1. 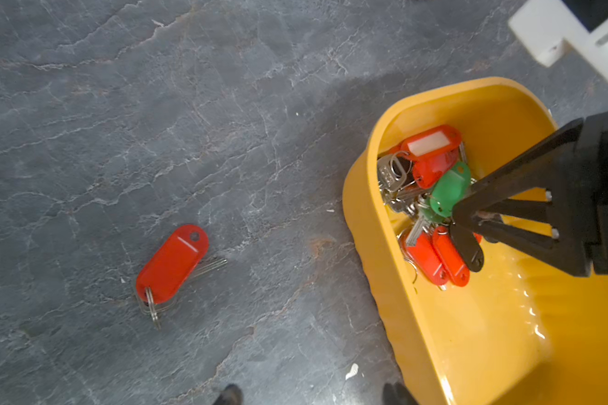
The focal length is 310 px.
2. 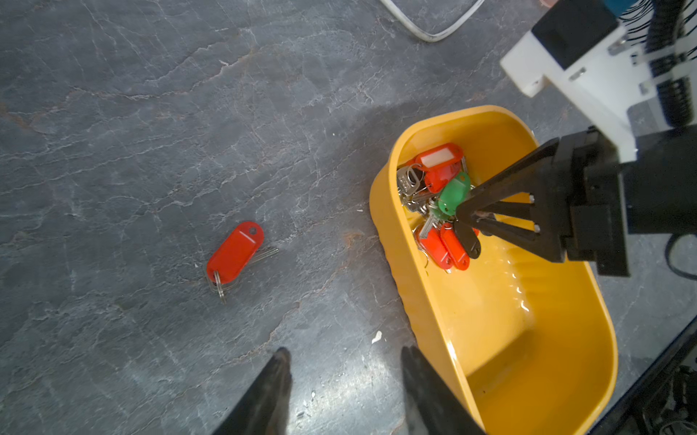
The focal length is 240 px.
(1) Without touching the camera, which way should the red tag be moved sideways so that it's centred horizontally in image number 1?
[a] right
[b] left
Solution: a
